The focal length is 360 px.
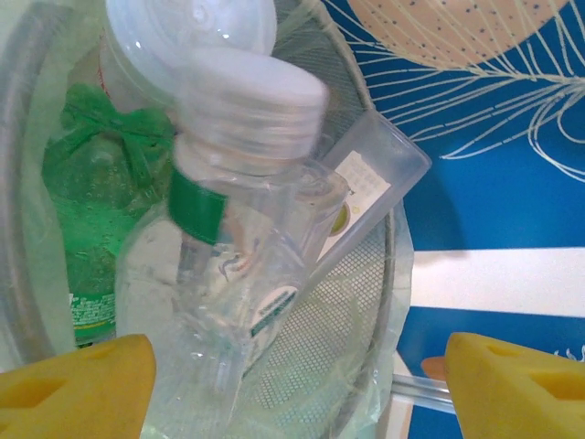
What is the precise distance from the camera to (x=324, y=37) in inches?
8.89

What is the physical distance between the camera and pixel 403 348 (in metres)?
0.655

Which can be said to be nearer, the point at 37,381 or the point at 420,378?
the point at 37,381

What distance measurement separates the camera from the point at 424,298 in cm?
52.0

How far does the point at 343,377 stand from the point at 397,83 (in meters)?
0.243

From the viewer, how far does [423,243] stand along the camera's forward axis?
44.1 centimetres

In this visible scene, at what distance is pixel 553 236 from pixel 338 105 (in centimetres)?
26.6

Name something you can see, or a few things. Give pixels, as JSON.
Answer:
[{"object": "green bottle", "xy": [91, 219]}, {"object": "clear bottle", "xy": [239, 197]}, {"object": "flat clear tray", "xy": [370, 177]}]

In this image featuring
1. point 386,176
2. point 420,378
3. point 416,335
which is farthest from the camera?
point 420,378

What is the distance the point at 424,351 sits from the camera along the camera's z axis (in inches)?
24.90

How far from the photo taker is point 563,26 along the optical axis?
0.239 meters

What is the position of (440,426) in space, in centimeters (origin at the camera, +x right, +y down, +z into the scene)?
(27.7, 39.0, 67.0)

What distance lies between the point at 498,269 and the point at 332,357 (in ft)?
0.873

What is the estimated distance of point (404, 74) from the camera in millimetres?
303

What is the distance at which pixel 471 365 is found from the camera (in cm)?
8.1

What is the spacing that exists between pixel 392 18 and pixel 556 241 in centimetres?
27.6

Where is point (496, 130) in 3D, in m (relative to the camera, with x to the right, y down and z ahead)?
(0.175, -0.076, 0.307)

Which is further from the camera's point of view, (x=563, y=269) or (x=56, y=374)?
(x=563, y=269)
